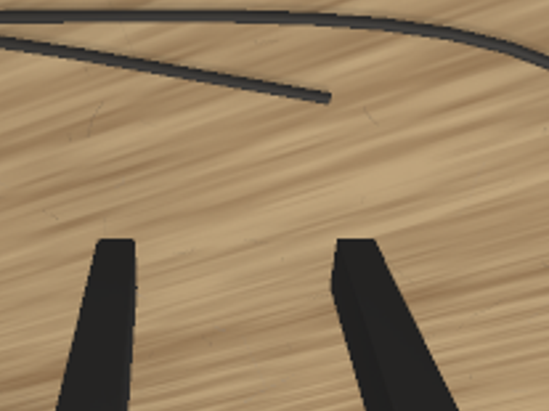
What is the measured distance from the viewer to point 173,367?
27.1cm

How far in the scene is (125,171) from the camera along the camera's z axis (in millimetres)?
217

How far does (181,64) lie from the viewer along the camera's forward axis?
0.199 metres

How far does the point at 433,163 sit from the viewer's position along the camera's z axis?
0.751 ft
